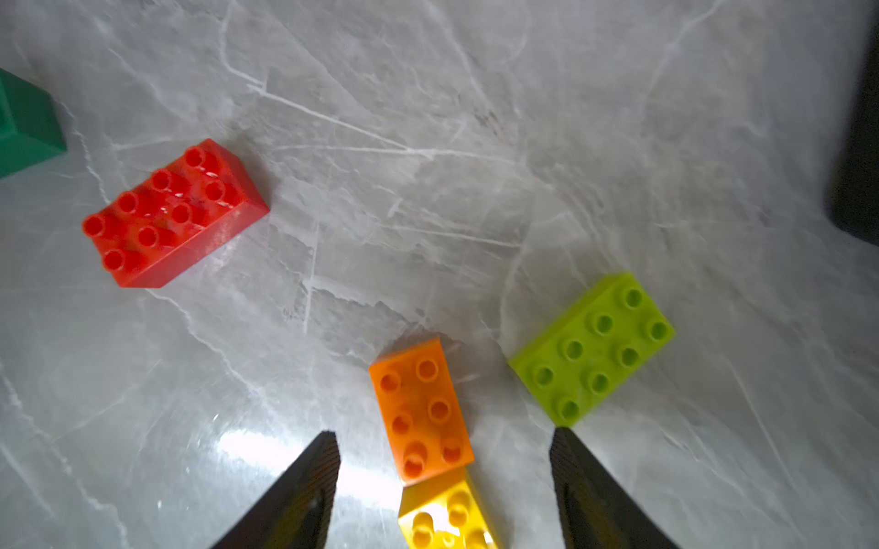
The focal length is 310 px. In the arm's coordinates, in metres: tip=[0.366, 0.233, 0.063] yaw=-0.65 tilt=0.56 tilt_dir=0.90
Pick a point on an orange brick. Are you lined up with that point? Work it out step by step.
Orange brick: at (416, 395)
Going straight down, the gripper lands at: (438, 413)
Gap right in the picture: about -0.008 m
Gap up in the picture: about 0.006 m
Picture right, in the arm's axes = (cos(yaw), sin(yaw)) = (cos(-0.65), sin(-0.65)) = (0.796, -0.605)
Picture up, in the arm's axes = (-sin(yaw), cos(yaw)) = (0.605, 0.796)
Move = gap right * picture right + gap up * picture up = -0.008 * (0.796, -0.605) + 0.006 * (0.605, 0.796) = (-0.003, 0.010) m
New position = tip + move = (0.366, 0.233) + (-0.003, 0.010) = (0.363, 0.243) m
Length of the move = sqrt((-0.003)^2 + 0.010^2) = 0.010 m
Lined up (within 0.02 m)? 0.010 < 0.02, so yes
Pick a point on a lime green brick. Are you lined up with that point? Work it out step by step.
Lime green brick: at (581, 359)
Going straight down, the gripper lands at: (438, 413)
Gap right in the picture: about 0.060 m
Gap up in the picture: about 0.020 m
Picture right, in the arm's axes = (cos(yaw), sin(yaw)) = (cos(-0.65), sin(-0.65)) = (0.796, -0.605)
Picture up, in the arm's axes = (-sin(yaw), cos(yaw)) = (0.605, 0.796)
Move = gap right * picture right + gap up * picture up = 0.060 * (0.796, -0.605) + 0.020 * (0.605, 0.796) = (0.060, -0.020) m
New position = tip + move = (0.366, 0.233) + (0.060, -0.020) = (0.426, 0.213) m
Length of the move = sqrt(0.060^2 + (-0.020)^2) = 0.063 m
Lined up (within 0.02 m)? 0.063 >= 0.02, so no
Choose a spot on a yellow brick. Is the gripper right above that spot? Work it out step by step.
Yellow brick: at (444, 521)
Going straight down, the gripper lands at: (438, 413)
Gap right in the picture: about 0.003 m
Gap up in the picture: about -0.042 m
Picture right, in the arm's axes = (cos(yaw), sin(yaw)) = (cos(-0.65), sin(-0.65)) = (0.796, -0.605)
Picture up, in the arm's axes = (-sin(yaw), cos(yaw)) = (0.605, 0.796)
Move = gap right * picture right + gap up * picture up = 0.003 * (0.796, -0.605) + (-0.042) * (0.605, 0.796) = (-0.023, -0.035) m
New position = tip + move = (0.366, 0.233) + (-0.023, -0.035) = (0.343, 0.198) m
Length of the move = sqrt((-0.023)^2 + (-0.035)^2) = 0.042 m
Lined up (within 0.02 m)? 0.042 >= 0.02, so no
